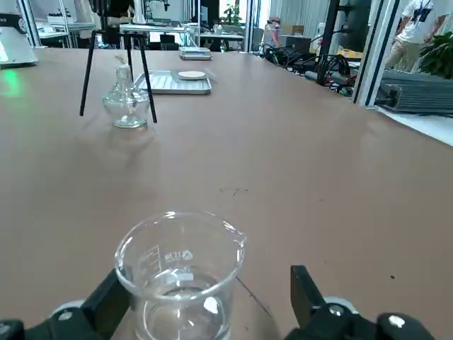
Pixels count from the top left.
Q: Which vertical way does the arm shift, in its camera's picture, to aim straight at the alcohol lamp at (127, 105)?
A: Up
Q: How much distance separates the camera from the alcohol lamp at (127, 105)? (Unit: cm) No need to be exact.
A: About 44 centimetres
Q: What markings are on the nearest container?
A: It has faint white printed markings on its side.
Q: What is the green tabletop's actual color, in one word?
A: Brown
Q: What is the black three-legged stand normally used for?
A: It is normally used to hold something up above the surface, such as a vessel over a burner.
